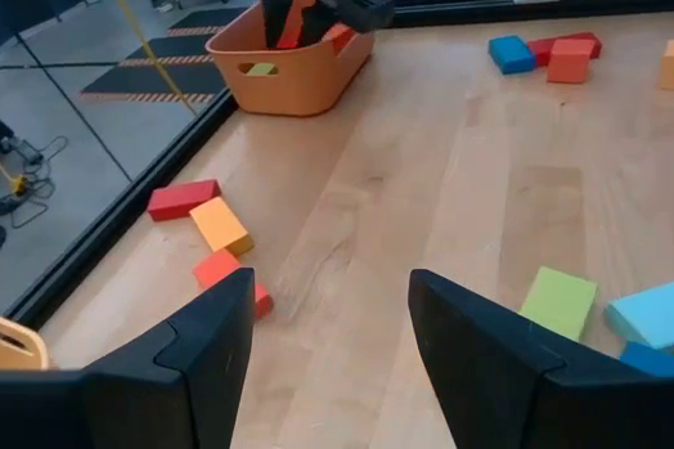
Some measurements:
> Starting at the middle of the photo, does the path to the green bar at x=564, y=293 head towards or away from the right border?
towards
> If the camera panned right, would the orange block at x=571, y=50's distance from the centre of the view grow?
no
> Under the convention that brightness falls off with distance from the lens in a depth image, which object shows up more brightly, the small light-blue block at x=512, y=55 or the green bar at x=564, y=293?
the green bar
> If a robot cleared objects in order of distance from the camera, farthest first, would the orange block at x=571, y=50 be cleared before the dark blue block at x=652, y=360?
yes
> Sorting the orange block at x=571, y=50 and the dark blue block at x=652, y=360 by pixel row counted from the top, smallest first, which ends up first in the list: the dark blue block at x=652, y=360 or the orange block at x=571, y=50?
the orange block
